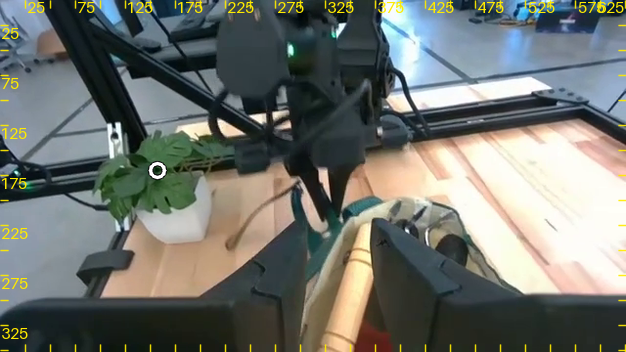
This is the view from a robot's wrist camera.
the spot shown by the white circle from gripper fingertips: 27.6 cm.
